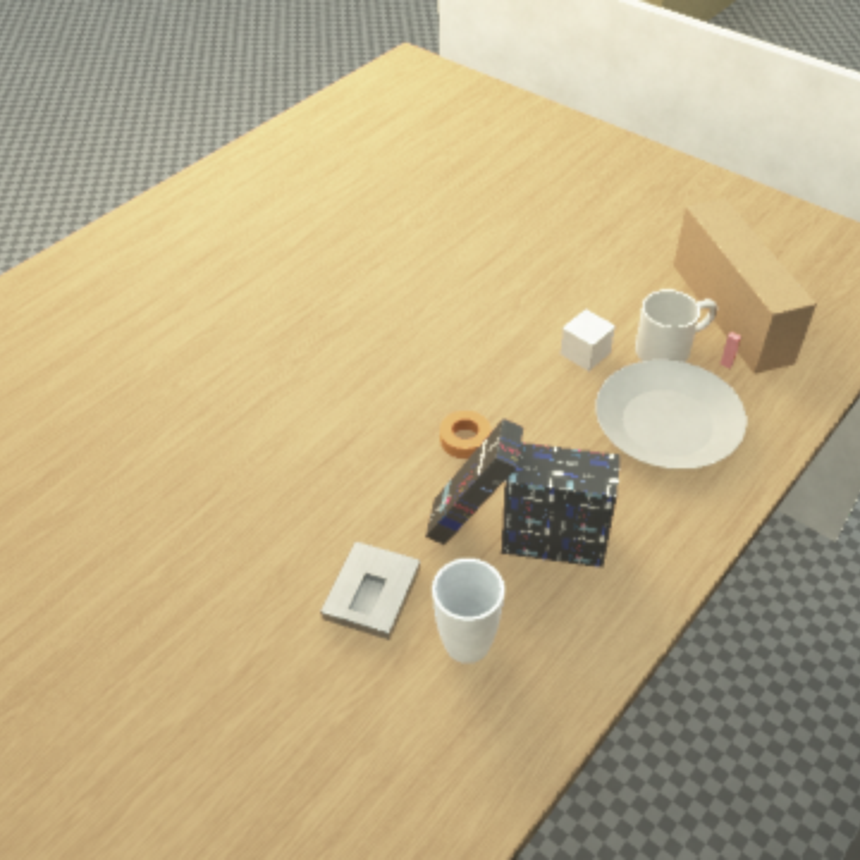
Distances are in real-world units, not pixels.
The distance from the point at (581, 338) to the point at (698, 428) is 180 millimeters.
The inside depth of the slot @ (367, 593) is 11 millimeters.
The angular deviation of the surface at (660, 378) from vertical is 63 deg.
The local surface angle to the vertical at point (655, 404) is 90 deg.
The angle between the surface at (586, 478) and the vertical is 89 deg.
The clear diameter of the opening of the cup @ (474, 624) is 61 millimeters.
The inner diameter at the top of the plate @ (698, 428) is 173 millimeters.
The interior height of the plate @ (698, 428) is 19 millimeters.
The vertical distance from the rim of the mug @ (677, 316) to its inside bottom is 61 millimeters.
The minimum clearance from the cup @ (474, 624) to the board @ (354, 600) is 48 millimeters.
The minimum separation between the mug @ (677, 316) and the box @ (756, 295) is 16 millimeters.
